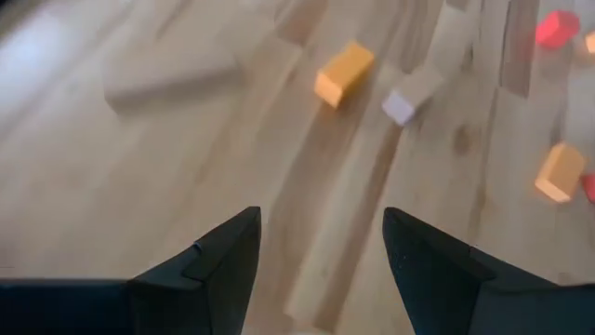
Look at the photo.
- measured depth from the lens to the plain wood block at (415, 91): 0.297 metres
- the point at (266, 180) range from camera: 0.270 metres
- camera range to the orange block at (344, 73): 0.291 metres
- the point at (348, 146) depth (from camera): 0.296 metres
